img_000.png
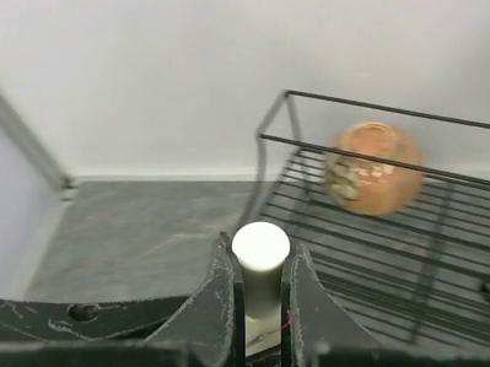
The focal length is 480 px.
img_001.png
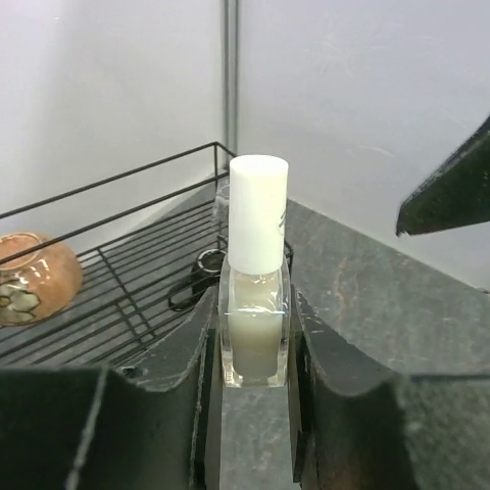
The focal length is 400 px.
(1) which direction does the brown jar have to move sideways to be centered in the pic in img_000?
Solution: left
